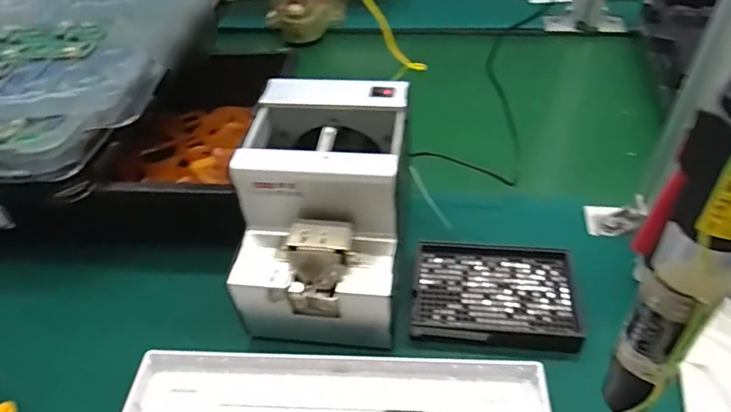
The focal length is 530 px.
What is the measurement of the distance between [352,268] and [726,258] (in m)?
0.247

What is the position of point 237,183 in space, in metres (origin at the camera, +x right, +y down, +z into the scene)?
(-0.095, -0.017, 0.391)

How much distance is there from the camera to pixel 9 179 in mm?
438

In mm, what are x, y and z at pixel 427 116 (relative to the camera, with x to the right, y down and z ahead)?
(106, -153, 898)

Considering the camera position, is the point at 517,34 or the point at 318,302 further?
the point at 517,34

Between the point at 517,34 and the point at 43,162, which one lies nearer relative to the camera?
the point at 43,162

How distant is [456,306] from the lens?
445mm

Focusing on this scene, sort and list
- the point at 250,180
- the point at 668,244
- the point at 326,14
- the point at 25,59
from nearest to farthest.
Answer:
the point at 668,244, the point at 250,180, the point at 25,59, the point at 326,14

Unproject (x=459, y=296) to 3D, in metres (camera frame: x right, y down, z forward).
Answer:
(0.081, 0.078, 0.452)

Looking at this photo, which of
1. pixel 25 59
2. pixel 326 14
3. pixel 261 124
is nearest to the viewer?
pixel 261 124

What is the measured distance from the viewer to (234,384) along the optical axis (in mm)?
402

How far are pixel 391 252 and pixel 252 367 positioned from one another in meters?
0.140

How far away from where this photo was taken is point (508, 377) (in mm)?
392

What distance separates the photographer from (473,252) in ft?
1.589

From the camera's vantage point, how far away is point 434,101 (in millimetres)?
893

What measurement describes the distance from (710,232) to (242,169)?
29.0 centimetres

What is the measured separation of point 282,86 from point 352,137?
0.075m

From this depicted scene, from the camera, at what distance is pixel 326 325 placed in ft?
1.364

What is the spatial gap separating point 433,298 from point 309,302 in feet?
0.376

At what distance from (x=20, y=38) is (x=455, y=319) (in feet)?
1.857

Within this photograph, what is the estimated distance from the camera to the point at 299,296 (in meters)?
0.391

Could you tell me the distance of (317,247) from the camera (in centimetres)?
38.3

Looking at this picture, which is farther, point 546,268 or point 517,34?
point 517,34
